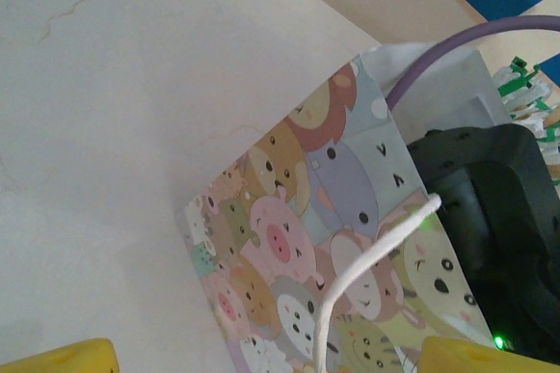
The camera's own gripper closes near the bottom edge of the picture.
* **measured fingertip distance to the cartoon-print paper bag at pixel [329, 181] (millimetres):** 116
